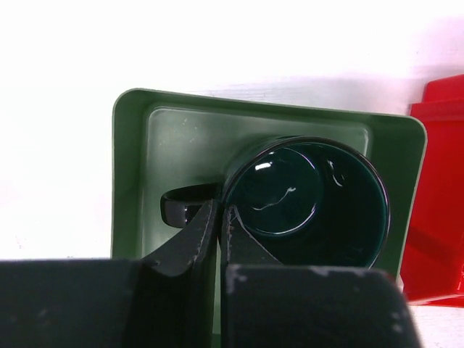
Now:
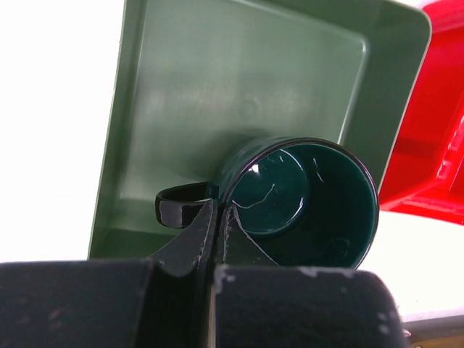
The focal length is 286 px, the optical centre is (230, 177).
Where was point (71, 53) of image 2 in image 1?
[88, 183]
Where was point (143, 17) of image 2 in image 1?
[145, 145]
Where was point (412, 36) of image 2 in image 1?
[409, 135]
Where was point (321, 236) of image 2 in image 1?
moved
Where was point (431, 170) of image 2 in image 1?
[452, 278]
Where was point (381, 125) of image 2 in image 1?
[391, 222]
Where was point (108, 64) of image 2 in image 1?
hidden
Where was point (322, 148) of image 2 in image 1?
moved
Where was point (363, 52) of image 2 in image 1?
[367, 138]
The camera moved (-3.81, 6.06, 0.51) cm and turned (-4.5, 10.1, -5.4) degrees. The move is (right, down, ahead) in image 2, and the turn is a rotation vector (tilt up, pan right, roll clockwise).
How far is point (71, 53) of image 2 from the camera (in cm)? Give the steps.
Same point in image 1: (88, 183)
Lens distortion: small
Without the rotation = (88, 183) rotated by (4.5, -10.1, 5.4) degrees = (19, 142)
Shift in y = 142 - 53 = 89 px
Pixels from centre = 142 - 177 = -35 px
Depth = (focal length * move down - pixels from centre * move ahead) / shift = (286 * 6.06 - (-35) * 0.51) / 89 = (1733.16 - (-17.85)) / 89 = 1751.01 / 89 = 19.7 cm
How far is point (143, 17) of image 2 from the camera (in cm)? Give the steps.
Same point in image 1: (145, 145)
Lens distortion: small
Without the rotation = (145, 145) rotated by (4.5, -10.1, 5.4) degrees = (90, 108)
Shift in y = 108 - 17 = 91 px
Pixels from centre = 108 - 177 = -69 px
Depth = (focal length * move down - pixels from centre * move ahead) / shift = (286 * 6.06 - (-69) * 0.51) / 91 = (1733.16 - (-35.19)) / 91 = 1768.35 / 91 = 19.4 cm
